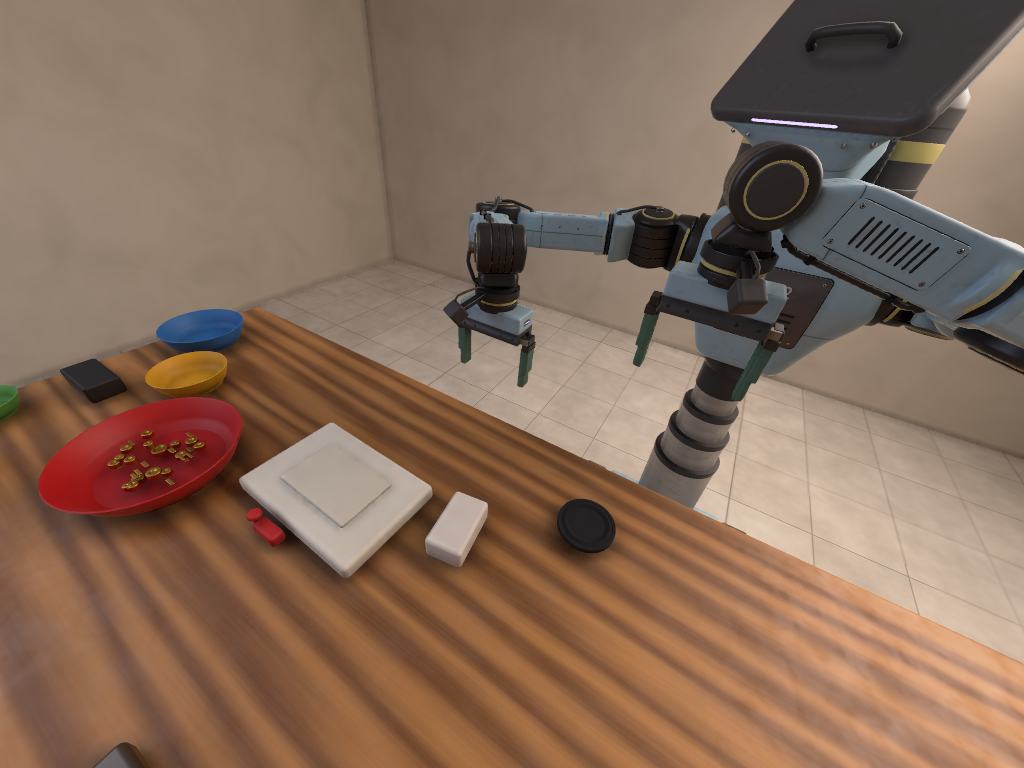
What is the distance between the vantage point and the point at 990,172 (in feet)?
5.388

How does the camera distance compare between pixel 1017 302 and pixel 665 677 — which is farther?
pixel 665 677

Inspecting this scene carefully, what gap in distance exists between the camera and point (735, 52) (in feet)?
6.114

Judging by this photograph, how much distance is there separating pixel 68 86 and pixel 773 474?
3.736 meters

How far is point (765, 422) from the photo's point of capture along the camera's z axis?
83.94 inches

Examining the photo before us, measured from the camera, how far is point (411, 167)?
3.146 m

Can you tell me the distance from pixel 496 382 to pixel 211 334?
4.695 feet

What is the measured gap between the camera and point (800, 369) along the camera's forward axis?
93.90 inches

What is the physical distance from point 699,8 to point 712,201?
2.906 feet

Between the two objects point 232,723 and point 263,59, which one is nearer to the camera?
point 232,723

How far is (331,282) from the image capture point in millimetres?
3212

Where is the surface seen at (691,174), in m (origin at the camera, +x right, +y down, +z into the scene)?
(1.037, -1.210, 2.191)

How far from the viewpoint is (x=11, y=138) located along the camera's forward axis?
1652 mm

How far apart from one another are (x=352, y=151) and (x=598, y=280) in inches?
86.44

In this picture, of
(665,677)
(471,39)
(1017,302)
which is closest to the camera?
(1017,302)

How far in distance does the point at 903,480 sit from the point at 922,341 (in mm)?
771

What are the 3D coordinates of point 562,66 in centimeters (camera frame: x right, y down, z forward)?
(30.1, -189.2, 226.1)

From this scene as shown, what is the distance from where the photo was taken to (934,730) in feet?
1.477

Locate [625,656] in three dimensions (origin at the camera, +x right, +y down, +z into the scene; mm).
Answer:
(146, 350, 488)

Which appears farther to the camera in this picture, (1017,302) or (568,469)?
(568,469)

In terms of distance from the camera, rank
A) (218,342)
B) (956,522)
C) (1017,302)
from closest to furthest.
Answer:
(1017,302) → (218,342) → (956,522)

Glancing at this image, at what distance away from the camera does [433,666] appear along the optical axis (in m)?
0.464

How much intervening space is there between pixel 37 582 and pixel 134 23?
268.0 centimetres
